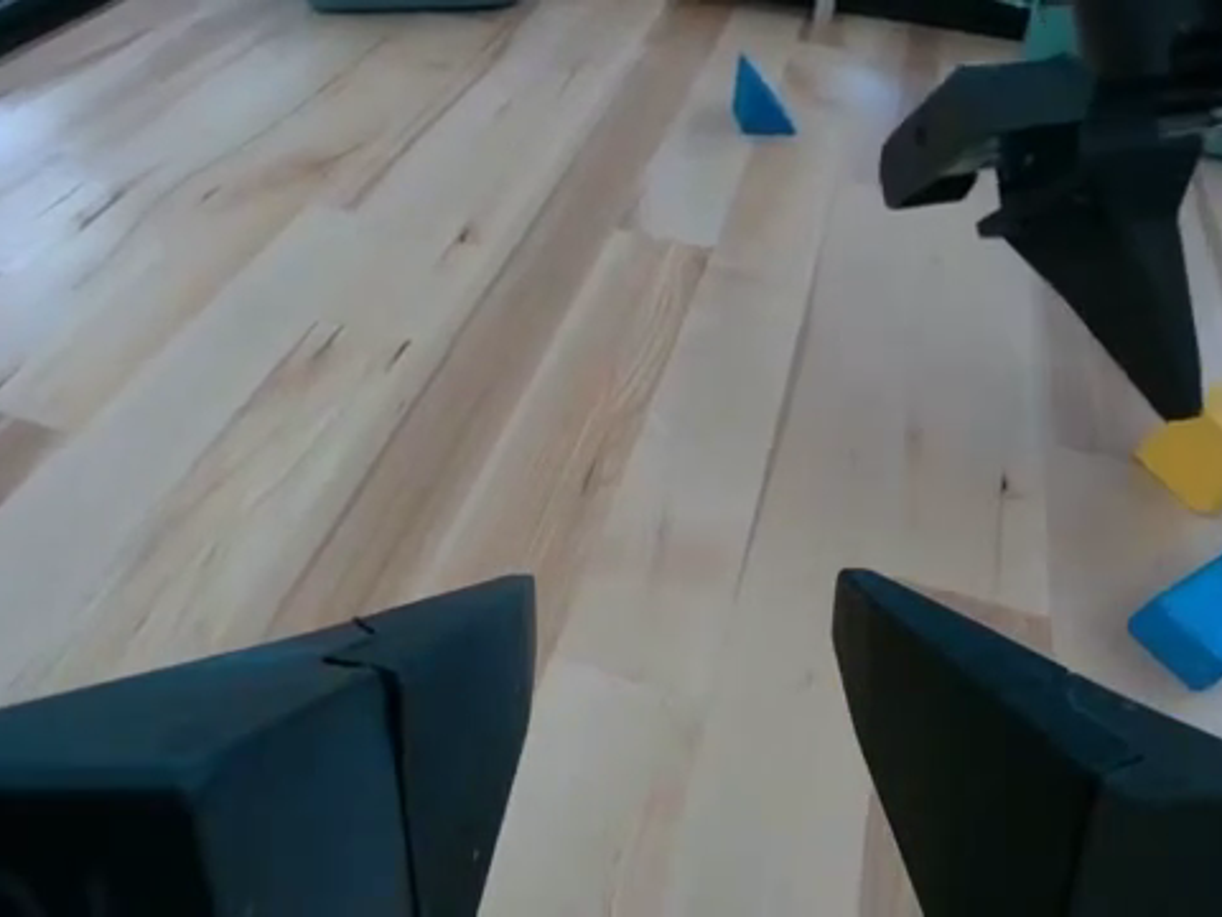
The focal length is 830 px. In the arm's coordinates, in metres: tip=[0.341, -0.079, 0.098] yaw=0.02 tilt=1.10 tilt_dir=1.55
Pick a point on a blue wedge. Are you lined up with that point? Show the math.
Blue wedge: pixel (765, 95)
Spot straight below the gripper: (614, 872)
Offset right in the image ≈ 0.076 m
Offset up in the image ≈ 0.365 m
Image right, in the arm's axes = (cos(yaw), sin(yaw)) = (cos(0.02), sin(0.02)) = (1.000, 0.020)
Image up, in the arm's axes = (-sin(yaw), cos(yaw)) = (-0.020, 1.000)
Move = offset right × image right + offset up × image up = 0.076 × (1.000, 0.020) + 0.365 × (-0.020, 1.000) = (0.069, 0.367) m
Goal = tip + move = (0.341, -0.079) + (0.069, 0.367) = (0.410, 0.288) m
Distance to move = √(0.069² + 0.367²) = 0.373 m
Lined up (within 0.02 m)? 0.373 ≥ 0.02, so no
